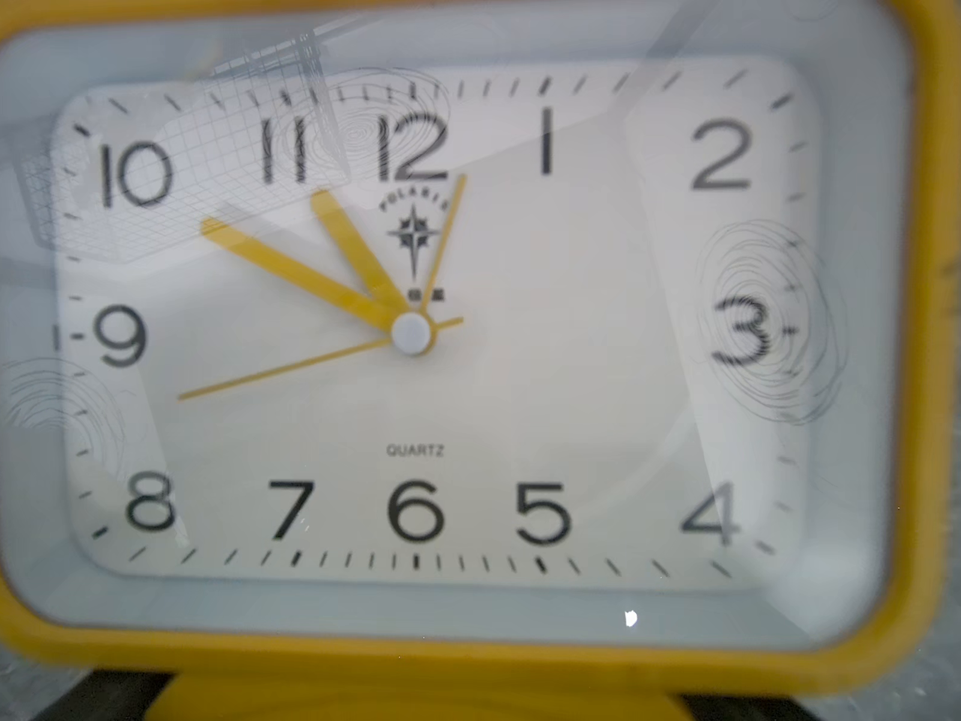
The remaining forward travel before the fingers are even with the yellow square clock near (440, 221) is 16 millimetres.
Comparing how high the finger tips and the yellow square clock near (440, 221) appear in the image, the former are lower.
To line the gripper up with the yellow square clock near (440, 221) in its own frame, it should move 3 millimetres right and 75 millimetres up.
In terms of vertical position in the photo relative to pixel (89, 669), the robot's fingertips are further up.
